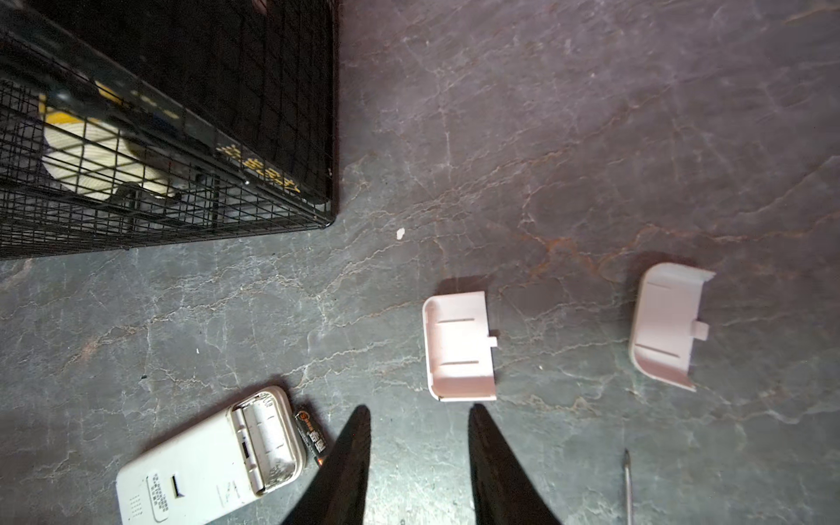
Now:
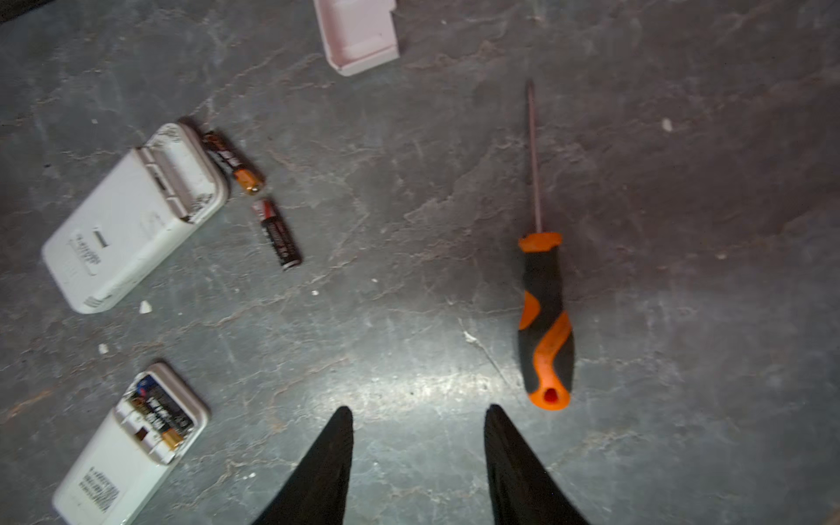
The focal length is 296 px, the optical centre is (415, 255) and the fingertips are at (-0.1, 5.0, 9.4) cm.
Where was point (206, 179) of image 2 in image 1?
[288, 448]
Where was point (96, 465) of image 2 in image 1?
out of view
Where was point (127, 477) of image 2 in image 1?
out of view
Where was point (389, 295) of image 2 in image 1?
out of view
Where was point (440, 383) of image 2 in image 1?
out of view
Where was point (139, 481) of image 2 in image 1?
out of view
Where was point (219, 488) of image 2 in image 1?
out of view
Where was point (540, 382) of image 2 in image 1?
out of view
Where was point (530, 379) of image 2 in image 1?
out of view
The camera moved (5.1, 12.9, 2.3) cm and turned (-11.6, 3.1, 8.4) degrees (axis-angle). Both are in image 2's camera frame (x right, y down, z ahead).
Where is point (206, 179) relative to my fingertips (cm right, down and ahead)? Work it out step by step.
Same point in image 1: (288, 448)
Lens distortion: small
Without the rotation = (288, 448) rotated by (11.6, -3.1, -8.4) degrees = (307, 390)
Parallax in y = 390 − 179 = 211 px
Pixels from centre = 390 − 255 = 135 px
Depth = (focal length × move down − pixels from centre × move ahead) / parallax = (296 × 12.9 − 135 × 2.3) / 211 = (3818.4 − 310.5) / 211 = 3507.9 / 211 = 16.6 cm
Right of the camera ≈ -11.7 cm
Down from the camera ≈ -4.0 cm
Offset = (right, down, depth) − fingertips = (-11.7, -4.0, 16.6) − (-0.1, 5.0, 9.4) = (-11.6, -9.0, 7.2) cm
Would the fingertips close on that exact spot? no
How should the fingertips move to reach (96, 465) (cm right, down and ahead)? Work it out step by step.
Same point in image 1: out of view, so can't triangulate
Estimated depth ≈ 19.5 cm
Right of the camera ≈ -21.1 cm
Down from the camera ≈ 13.1 cm
Offset = (right, down, depth) − fingertips = (-21.1, 13.1, 19.5) − (-0.1, 5.0, 9.4) = (-21.0, 8.1, 10.1) cm
Would the fingertips close on that exact spot? no
